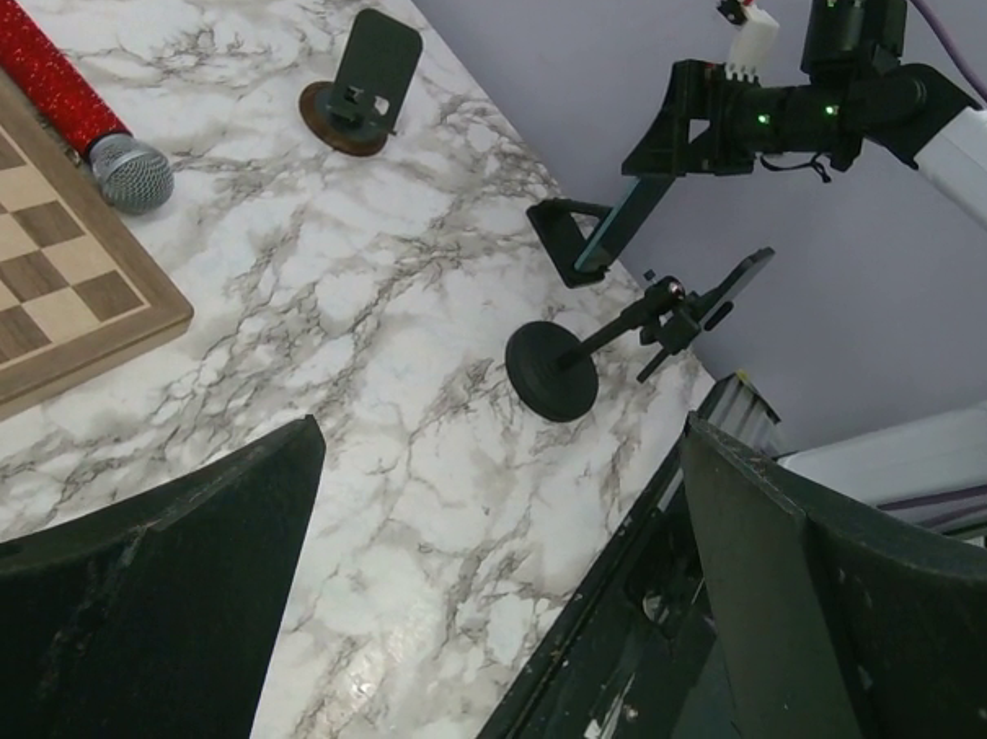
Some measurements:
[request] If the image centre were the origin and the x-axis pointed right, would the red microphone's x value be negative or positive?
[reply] Negative.
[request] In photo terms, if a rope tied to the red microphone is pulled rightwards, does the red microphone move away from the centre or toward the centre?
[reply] Toward the centre.
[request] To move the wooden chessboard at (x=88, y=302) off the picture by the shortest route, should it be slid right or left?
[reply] Left.
